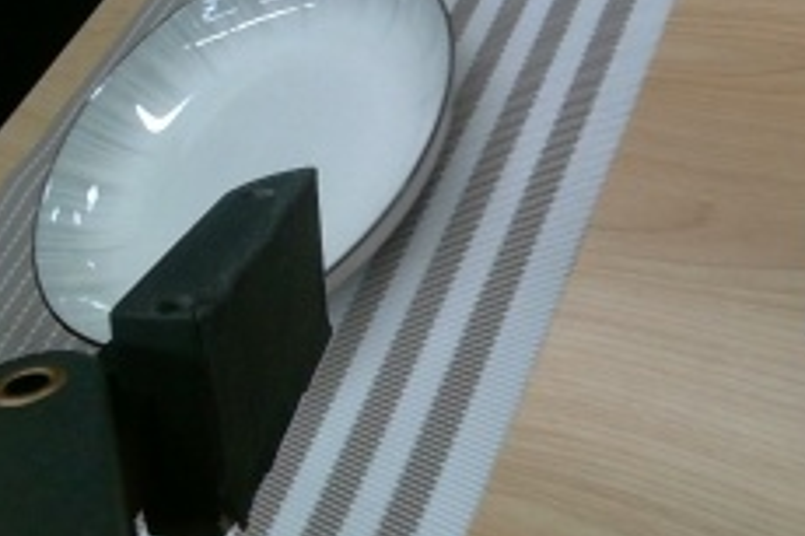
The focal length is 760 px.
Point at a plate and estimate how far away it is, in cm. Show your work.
Position in the image: (292, 75)
Edges: (43, 185), (448, 86)
Size in pixels = sqrt((448 - 43)^2 + (185 - 86)^2) = 417 px
True size ≈ 16.8 cm
Distance = focal length * true size / size in pixels = 760 * 16.8 / 417 = 30.6 cm
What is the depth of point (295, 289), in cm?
8.8
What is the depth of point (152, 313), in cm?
6.6
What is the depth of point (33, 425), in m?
0.060
